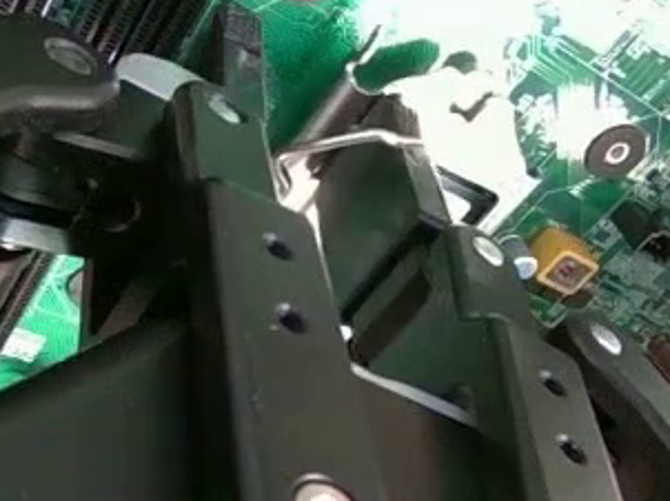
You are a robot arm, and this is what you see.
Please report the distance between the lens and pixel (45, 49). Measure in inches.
Maybe 4.4 inches.

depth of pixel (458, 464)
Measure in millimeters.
93 millimeters from the camera.

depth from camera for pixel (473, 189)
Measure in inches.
Approximately 6.9 inches.

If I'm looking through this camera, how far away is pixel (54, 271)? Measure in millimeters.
Somewhere near 171 millimeters.

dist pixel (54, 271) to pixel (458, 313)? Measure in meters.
That's roughly 0.091 meters.

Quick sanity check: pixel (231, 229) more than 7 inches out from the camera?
no

